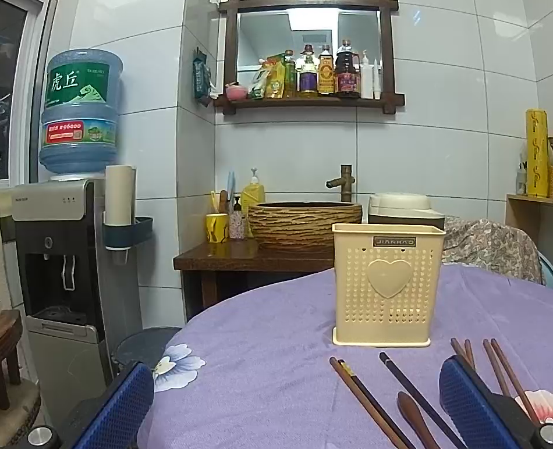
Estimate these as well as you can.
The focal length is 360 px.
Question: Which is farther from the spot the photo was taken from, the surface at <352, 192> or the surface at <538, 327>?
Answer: surface at <352, 192>

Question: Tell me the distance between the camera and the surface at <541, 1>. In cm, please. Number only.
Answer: 105

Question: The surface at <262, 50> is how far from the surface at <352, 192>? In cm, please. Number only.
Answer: 73

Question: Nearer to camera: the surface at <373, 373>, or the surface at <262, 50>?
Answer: surface at <373, 373>

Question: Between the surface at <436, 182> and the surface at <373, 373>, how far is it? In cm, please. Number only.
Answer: 121

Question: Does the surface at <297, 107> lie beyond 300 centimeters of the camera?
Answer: No

